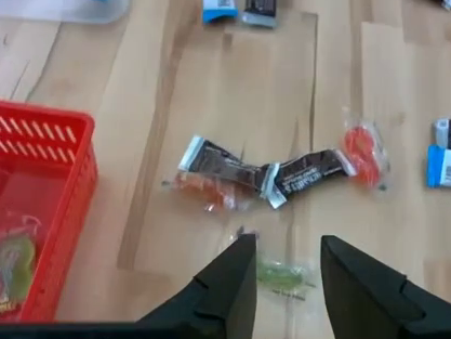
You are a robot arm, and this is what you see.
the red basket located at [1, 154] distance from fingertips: 9 in
